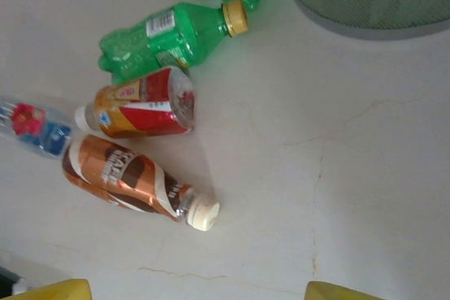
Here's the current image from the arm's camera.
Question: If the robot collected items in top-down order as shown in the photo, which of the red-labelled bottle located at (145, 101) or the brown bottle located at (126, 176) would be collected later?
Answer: the brown bottle

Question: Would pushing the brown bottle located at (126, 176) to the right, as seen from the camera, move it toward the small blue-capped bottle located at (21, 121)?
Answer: no

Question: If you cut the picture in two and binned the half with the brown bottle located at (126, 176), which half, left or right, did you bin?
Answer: left

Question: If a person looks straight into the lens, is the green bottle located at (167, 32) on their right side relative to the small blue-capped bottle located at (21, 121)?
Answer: no

